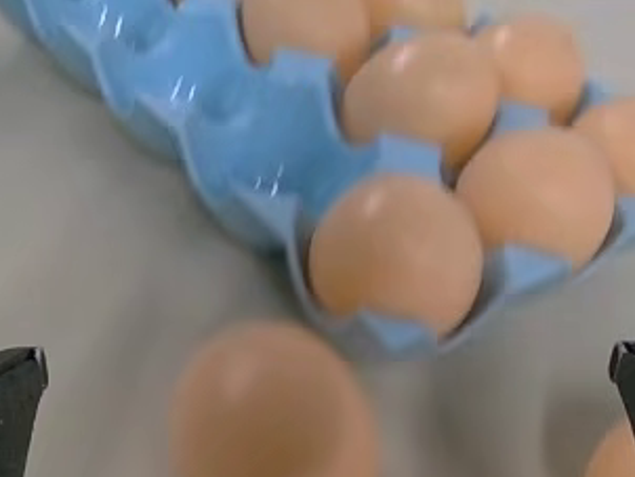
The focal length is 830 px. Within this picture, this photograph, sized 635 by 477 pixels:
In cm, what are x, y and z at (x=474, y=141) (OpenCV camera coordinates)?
(4.6, -2.8, 25.2)

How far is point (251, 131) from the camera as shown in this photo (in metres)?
0.24

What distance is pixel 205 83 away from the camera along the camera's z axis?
26.1 cm

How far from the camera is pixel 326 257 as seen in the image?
20.2cm

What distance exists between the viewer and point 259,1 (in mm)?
275

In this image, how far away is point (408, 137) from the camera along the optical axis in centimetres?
24.3

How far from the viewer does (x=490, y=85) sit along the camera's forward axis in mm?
254

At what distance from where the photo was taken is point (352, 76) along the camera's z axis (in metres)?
0.27

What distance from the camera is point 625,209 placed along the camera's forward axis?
0.788 feet

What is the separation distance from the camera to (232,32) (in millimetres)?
266

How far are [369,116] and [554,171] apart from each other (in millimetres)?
56

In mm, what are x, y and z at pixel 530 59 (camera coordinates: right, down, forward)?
(68, -57, 275)

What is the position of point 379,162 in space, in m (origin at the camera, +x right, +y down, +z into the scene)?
(0.017, -0.020, 0.229)
